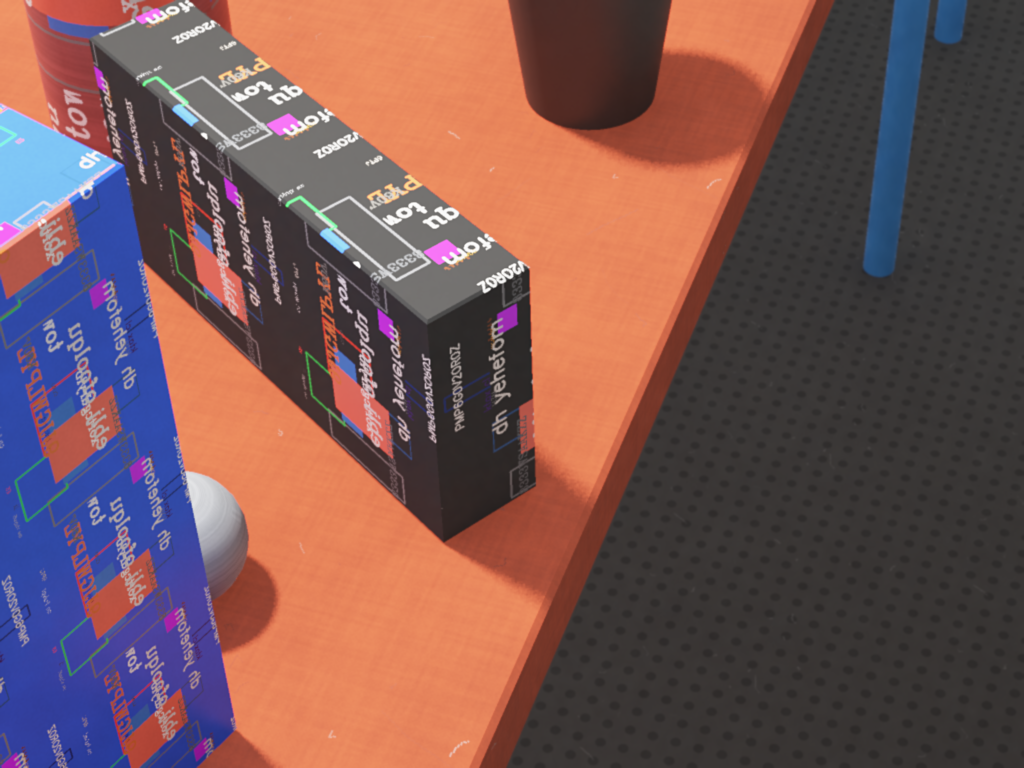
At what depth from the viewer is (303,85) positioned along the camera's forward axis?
78.5 centimetres

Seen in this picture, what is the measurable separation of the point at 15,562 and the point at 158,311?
9.68 inches

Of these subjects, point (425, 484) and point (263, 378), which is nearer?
point (425, 484)

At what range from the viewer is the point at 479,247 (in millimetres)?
575

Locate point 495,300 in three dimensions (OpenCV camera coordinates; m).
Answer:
(-0.005, -0.023, 0.567)

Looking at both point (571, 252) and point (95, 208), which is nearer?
point (95, 208)

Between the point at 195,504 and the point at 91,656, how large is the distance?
89 mm

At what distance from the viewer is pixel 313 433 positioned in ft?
2.13

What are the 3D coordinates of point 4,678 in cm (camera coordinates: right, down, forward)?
(-11.6, 6.7, 47.2)

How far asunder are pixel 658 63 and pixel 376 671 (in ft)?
0.92

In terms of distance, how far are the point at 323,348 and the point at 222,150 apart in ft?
0.22

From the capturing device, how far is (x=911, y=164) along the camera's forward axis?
1979 mm

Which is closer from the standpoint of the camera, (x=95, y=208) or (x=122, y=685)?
(x=95, y=208)

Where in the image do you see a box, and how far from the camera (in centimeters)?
[325, 265], 58.9 centimeters

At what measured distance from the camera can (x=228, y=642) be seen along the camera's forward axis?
1.939 feet

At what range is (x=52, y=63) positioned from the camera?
0.72 metres

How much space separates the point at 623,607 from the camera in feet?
5.23

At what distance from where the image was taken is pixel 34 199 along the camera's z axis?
16.66 inches
